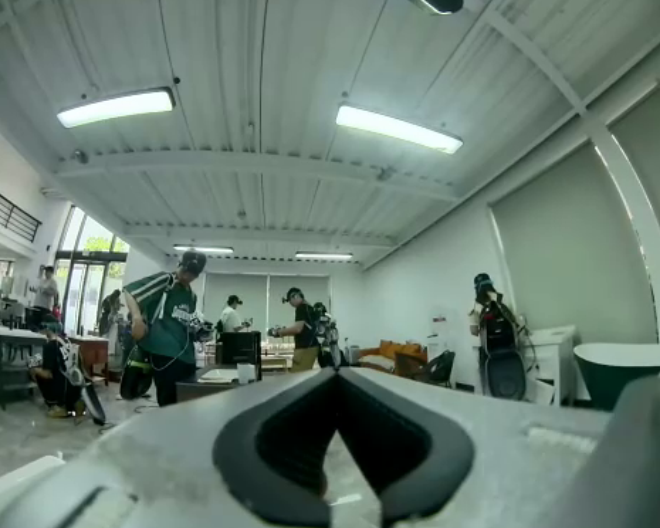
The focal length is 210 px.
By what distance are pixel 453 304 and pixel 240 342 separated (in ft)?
9.511

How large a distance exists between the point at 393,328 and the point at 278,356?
9.058ft

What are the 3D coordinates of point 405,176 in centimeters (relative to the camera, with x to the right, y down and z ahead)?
(92.4, -107.5, 243.9)

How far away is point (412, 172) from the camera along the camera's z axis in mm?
2416

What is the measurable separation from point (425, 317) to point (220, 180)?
3.692 metres

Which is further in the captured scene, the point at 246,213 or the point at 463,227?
the point at 246,213

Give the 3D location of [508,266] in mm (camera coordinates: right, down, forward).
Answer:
(2140, 31, 2127)

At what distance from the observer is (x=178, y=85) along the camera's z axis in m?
1.196

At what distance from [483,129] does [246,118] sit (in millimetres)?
2313

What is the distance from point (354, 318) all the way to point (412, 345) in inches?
70.23

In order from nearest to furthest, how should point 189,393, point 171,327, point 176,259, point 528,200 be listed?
1. point 189,393
2. point 171,327
3. point 528,200
4. point 176,259

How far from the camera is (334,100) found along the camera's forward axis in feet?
4.991

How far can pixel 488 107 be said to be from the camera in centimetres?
142.4

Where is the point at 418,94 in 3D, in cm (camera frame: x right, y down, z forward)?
(73.1, -141.9, 143.0)

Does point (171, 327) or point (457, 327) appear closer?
point (171, 327)

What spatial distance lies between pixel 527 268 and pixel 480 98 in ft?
6.075

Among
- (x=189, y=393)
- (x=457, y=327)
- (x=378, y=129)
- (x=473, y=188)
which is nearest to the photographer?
(x=189, y=393)

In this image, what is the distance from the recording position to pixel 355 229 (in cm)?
392.7

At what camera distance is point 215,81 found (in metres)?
1.243

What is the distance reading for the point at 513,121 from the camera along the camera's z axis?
150.3cm

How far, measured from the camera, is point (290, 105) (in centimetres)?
155.3

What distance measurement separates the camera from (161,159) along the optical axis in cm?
177.2

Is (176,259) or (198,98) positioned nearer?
(198,98)
